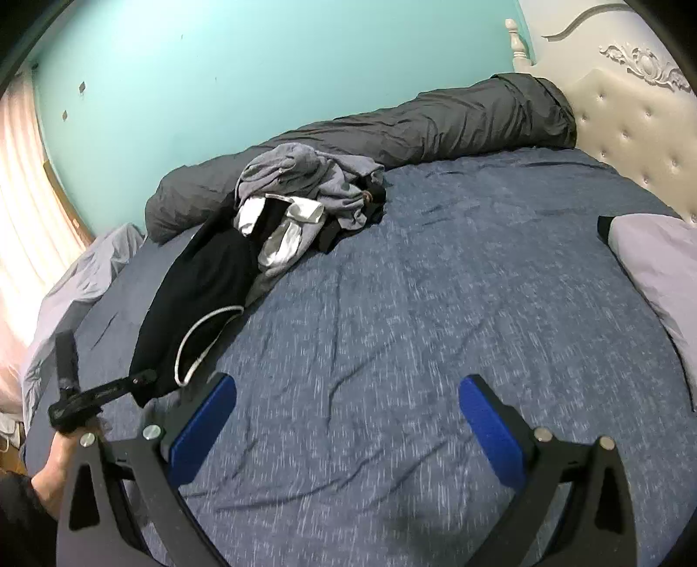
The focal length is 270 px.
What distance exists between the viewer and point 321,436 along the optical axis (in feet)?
0.893

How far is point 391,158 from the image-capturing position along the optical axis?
2.480 feet

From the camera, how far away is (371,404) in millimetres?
284

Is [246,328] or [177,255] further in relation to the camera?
[177,255]

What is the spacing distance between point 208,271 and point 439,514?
47.6 cm

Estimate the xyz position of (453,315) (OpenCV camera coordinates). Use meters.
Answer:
(0.141, 0.020, 0.340)

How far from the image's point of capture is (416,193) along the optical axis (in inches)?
24.73

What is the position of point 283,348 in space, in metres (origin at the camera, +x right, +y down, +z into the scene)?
(-0.093, 0.071, 0.377)

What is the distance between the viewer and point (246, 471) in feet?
0.839

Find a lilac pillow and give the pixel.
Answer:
(658, 257)

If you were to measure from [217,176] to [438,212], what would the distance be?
817 mm

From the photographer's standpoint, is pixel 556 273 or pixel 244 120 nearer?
pixel 556 273

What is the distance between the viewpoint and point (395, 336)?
342 millimetres

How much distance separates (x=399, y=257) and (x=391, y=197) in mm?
270

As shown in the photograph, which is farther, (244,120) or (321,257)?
(244,120)

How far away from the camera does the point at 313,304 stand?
42.9 cm

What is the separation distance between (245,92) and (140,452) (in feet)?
4.220

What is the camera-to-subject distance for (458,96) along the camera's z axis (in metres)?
0.696
